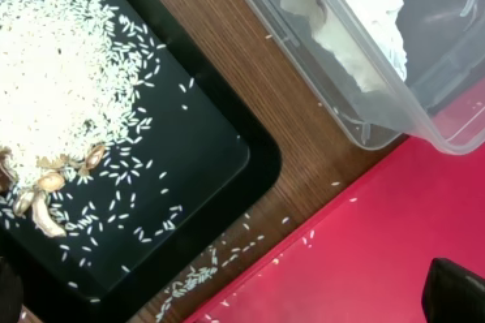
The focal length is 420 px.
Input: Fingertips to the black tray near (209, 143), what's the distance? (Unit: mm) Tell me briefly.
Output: Around 221 mm, I'd say.
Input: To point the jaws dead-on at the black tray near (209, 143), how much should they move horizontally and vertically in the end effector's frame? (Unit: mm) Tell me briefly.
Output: Shift 9 mm to the left and 75 mm down.
